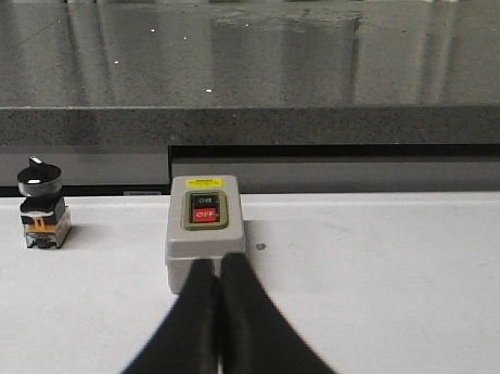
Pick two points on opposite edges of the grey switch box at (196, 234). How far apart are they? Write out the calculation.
Real size ≈ 5.6 cm
Edges: (167, 234), (243, 234)
Size in the image = 243 - 167 = 76 px
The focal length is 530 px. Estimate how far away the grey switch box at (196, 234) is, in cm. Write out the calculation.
Distance = focal length · real size / size in the image = 530 · 5.6 / 76 = 39.1 cm
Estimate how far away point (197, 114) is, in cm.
51.5
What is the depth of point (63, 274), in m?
0.429
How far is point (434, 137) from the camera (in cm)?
52.5
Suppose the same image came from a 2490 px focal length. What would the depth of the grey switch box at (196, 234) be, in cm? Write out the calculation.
Distance = focal length · real size / size in the image = 2490 · 5.6 / 76 = 183.5 cm
